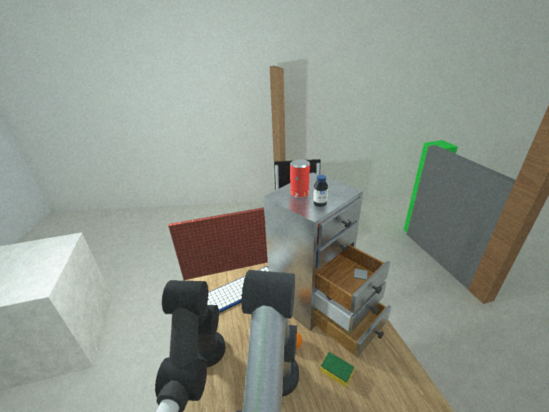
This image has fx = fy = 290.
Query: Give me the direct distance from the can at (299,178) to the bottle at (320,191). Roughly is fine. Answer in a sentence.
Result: The distance from the can at (299,178) to the bottle at (320,191) is 90 millimetres.
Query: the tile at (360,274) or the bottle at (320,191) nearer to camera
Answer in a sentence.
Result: Between the bottle at (320,191) and the tile at (360,274), the nearer to the camera turns out to be the bottle.
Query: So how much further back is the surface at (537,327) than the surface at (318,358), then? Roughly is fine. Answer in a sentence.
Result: The distance from the camera to the surface at (537,327) exceeds that to the surface at (318,358) by 965 millimetres.
